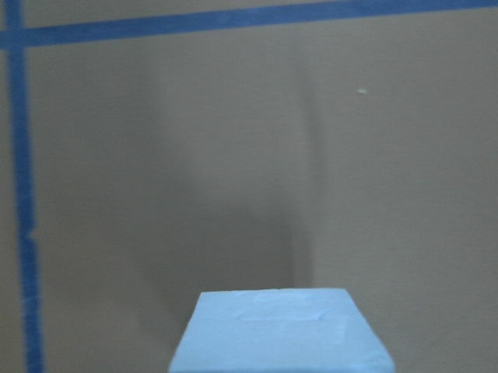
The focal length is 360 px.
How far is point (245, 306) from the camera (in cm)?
13.5
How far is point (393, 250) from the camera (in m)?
0.20
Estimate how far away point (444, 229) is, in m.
0.20
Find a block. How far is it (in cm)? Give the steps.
Location: (272, 330)
Edges: (185, 330), (371, 330)
Span in pixels = 371 - 185 = 186 px
Real span ~ 6.1 cm
Depth = focal length * real span / span in pixels = 360 * 6.1 / 186 = 11.8 cm
